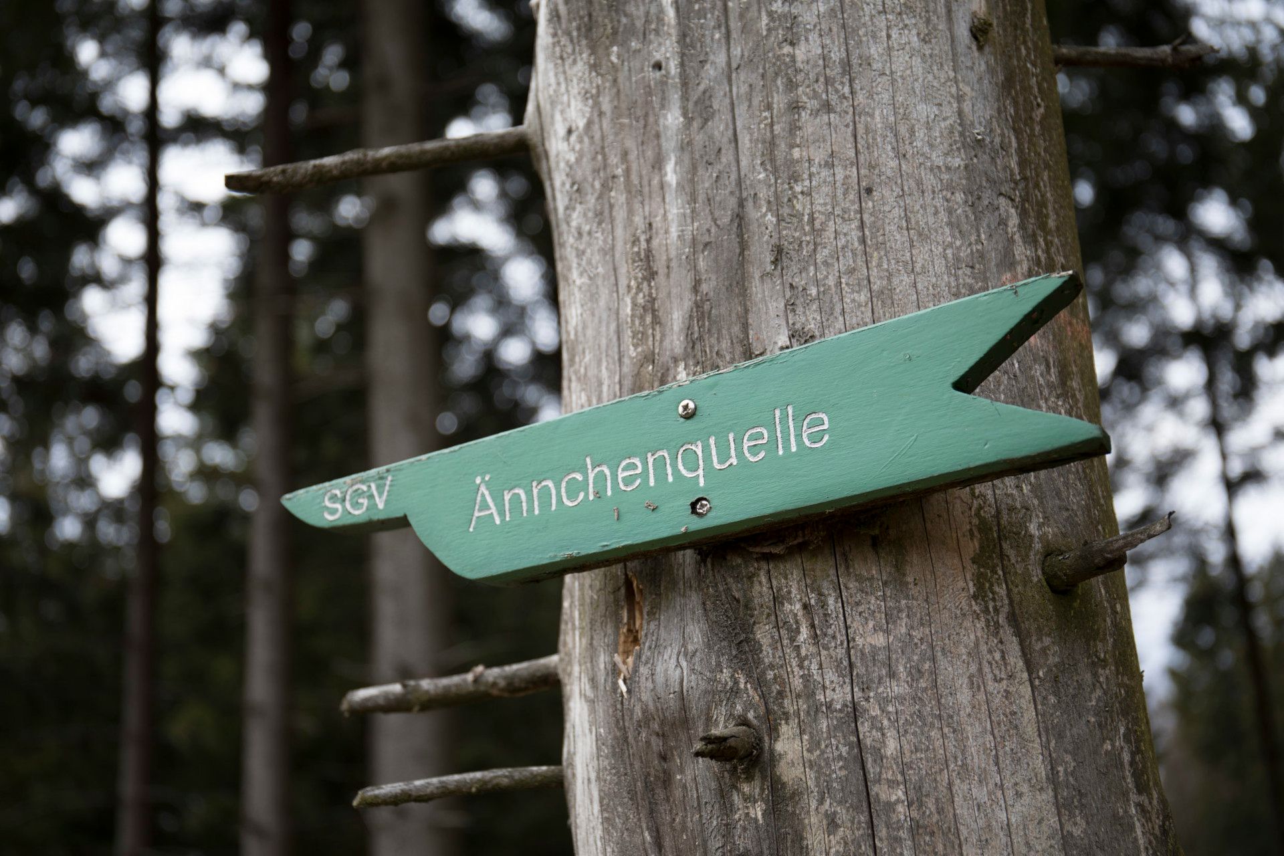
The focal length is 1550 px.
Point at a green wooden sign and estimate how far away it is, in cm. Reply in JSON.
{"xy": [732, 447], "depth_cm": 92.3}
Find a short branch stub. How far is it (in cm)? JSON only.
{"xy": [1098, 556], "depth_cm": 88.2}
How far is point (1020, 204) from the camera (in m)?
0.990
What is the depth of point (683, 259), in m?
1.010
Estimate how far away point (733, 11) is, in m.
1.024
